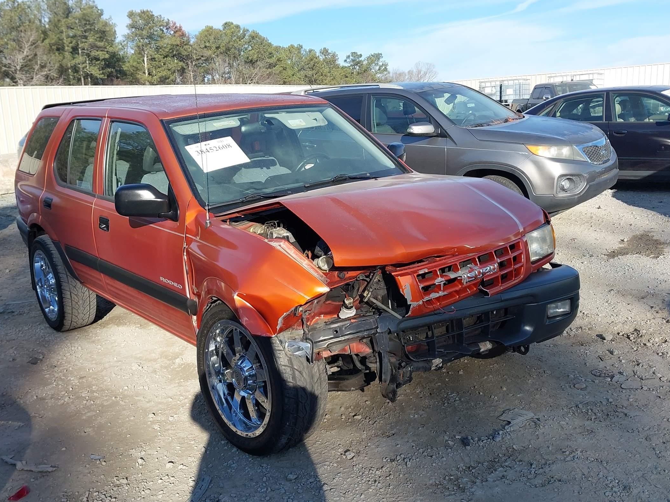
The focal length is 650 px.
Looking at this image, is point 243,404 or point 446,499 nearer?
point 446,499

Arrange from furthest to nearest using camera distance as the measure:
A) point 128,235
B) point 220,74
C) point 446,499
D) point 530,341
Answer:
point 220,74, point 128,235, point 530,341, point 446,499

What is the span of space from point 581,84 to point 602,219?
14.3 metres

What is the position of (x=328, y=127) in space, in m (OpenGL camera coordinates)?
(-0.05, 0.89, -4.66)

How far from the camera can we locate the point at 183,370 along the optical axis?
15.1ft

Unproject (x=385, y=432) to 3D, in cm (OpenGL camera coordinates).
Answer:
(28, -101, -358)

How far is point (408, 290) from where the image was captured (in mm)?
3094

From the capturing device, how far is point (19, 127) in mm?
20162

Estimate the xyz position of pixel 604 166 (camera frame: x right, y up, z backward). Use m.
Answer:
(3.11, 0.98, -7.47)

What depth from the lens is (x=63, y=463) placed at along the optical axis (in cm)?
353

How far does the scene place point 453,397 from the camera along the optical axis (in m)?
3.89

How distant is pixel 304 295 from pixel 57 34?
42.7 meters

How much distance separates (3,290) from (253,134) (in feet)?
13.5

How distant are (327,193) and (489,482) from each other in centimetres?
175

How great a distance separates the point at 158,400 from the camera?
4.18 metres

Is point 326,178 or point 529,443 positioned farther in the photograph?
point 326,178

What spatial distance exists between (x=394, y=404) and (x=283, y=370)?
105 centimetres

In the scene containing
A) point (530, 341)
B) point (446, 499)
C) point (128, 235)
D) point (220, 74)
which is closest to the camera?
point (446, 499)

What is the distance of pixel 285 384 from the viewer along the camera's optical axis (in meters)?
3.10

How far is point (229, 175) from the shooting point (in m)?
3.91

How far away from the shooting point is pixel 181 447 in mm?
3595

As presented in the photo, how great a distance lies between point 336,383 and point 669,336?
2650 millimetres

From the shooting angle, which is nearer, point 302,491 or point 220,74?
point 302,491
